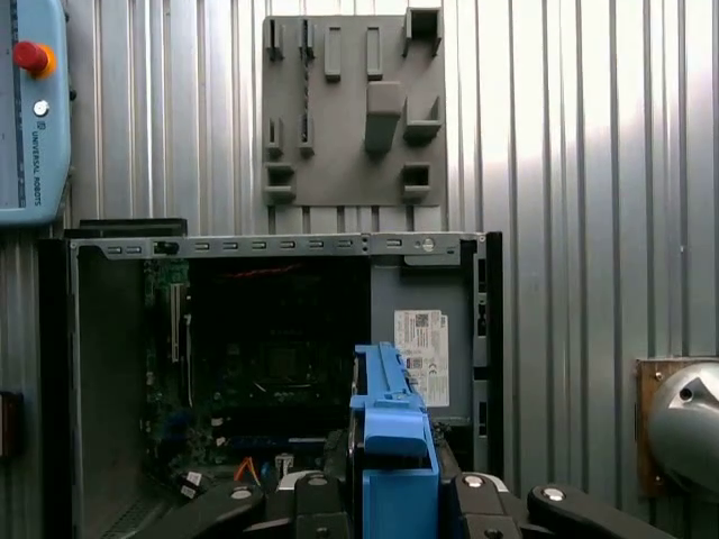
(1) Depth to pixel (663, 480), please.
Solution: 50.0cm
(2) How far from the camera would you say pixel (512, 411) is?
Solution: 51.1cm
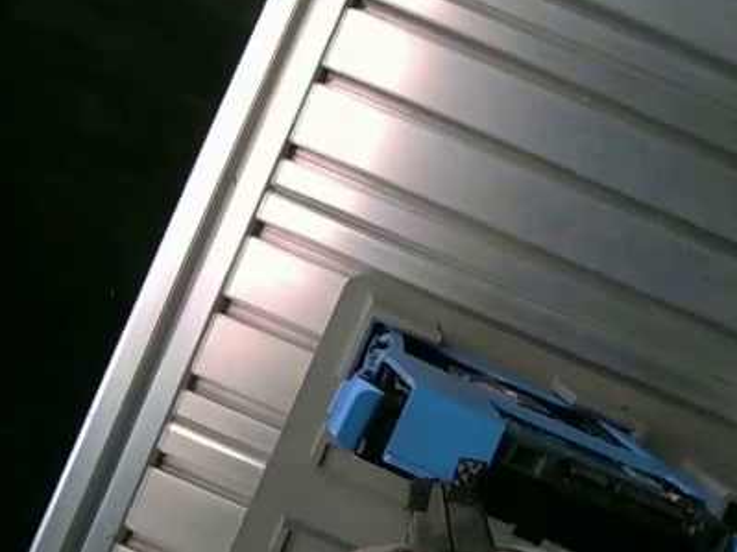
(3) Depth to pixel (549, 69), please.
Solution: 33.9cm
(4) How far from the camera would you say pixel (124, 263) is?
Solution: 116.3cm
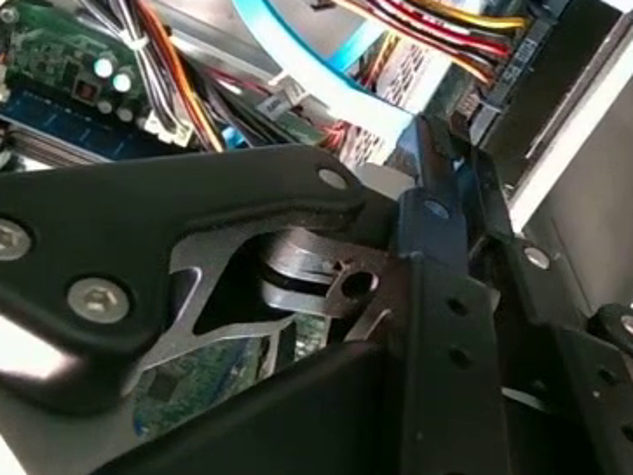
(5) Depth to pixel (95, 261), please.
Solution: 7.8cm
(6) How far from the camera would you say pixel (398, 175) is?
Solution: 13.3cm
